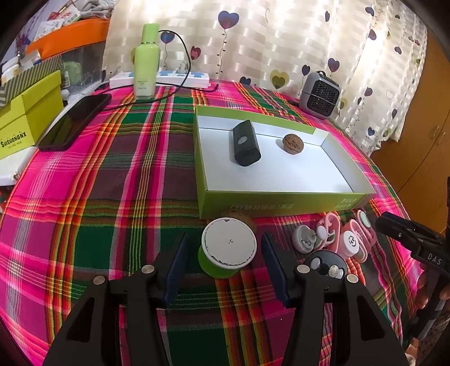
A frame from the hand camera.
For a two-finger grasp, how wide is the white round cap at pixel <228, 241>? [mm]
33 mm

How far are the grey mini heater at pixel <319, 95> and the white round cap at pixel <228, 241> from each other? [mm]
487 mm

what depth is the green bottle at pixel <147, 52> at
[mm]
204 mm

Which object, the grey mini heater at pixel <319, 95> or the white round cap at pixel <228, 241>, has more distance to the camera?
the grey mini heater

